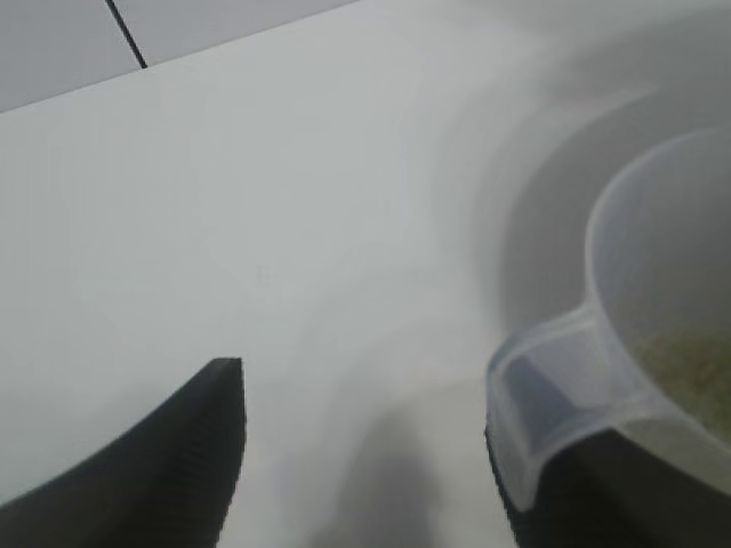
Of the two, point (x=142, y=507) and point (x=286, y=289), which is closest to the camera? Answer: Point (x=142, y=507) is nearer.
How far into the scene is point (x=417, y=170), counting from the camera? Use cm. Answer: It's about 25.1 cm away.
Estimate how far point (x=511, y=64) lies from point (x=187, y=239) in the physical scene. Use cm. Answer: The distance is about 17.5 cm.
